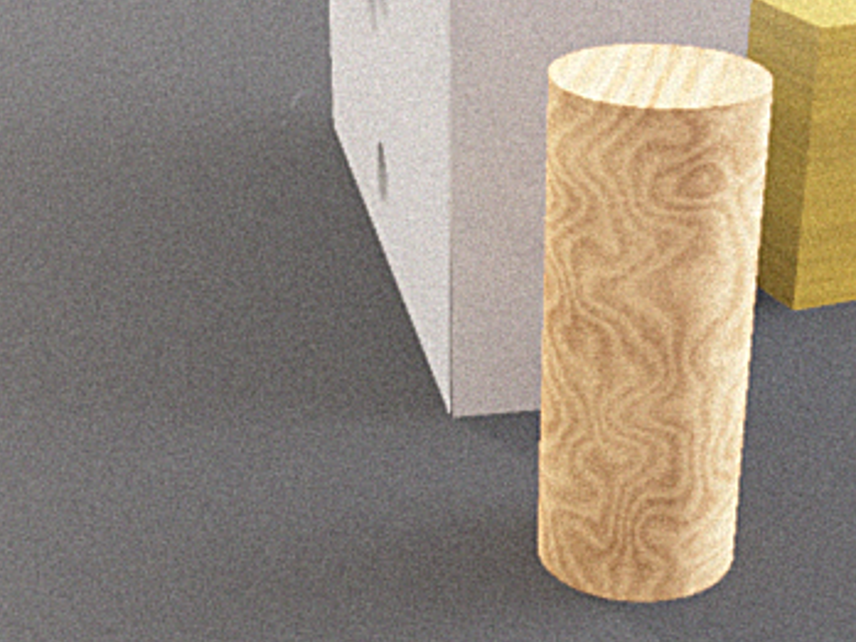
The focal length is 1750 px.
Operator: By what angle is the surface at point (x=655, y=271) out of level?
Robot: 90°
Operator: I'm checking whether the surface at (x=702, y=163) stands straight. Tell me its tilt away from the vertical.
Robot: 0°
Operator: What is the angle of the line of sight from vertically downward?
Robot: 66°
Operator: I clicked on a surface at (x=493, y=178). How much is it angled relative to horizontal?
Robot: 90°
